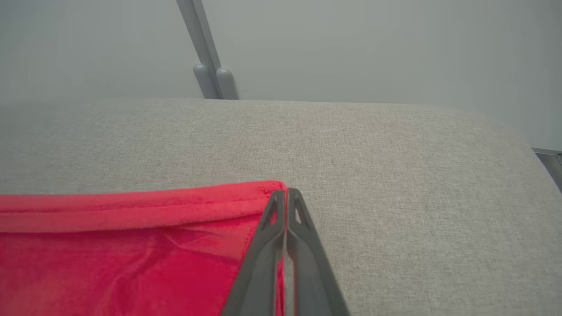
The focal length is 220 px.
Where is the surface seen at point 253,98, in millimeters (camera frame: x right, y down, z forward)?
(-74, -207, 577)

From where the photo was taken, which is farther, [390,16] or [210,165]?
[390,16]

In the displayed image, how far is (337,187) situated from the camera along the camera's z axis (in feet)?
0.634

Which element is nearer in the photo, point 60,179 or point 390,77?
point 60,179

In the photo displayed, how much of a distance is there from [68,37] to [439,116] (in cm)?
80.1

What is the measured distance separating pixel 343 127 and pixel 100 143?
27.0 cm

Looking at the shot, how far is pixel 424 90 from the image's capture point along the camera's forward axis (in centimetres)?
48.0

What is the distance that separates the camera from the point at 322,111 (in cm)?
25.9

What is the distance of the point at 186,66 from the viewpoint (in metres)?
0.540

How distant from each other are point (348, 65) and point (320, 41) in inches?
3.21

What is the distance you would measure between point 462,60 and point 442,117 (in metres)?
0.283

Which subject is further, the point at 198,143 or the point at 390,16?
the point at 390,16

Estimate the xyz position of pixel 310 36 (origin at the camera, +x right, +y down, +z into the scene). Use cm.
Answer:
(5.8, -27.7, 42.6)

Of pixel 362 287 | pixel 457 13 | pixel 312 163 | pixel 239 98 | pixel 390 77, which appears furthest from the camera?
pixel 239 98

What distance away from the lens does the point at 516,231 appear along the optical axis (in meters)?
0.170

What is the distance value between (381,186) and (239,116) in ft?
0.565

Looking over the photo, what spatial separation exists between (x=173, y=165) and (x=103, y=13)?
0.502 meters

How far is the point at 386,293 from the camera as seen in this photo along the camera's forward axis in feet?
0.482

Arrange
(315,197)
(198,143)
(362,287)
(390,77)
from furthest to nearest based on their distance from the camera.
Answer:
(390,77) > (198,143) > (315,197) > (362,287)

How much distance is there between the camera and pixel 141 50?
1.688 feet

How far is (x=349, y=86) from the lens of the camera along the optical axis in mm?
504

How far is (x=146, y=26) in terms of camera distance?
466mm

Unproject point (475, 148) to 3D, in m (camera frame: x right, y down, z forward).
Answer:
(0.202, -0.029, 0.220)
